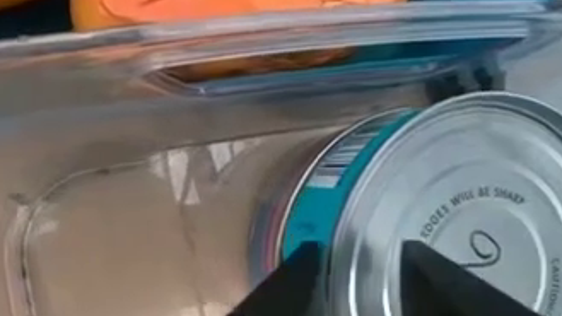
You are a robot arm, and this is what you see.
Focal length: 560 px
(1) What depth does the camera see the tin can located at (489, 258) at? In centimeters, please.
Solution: The camera is 11.5 centimeters from the tin can located at (489, 258).
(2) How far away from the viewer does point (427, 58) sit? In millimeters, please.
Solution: 146 millimeters, roughly.
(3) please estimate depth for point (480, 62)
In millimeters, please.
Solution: About 149 millimeters.
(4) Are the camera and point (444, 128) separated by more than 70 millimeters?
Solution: Yes
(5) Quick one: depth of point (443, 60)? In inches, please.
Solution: That's 5.8 inches.
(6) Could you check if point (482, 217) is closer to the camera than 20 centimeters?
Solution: Yes
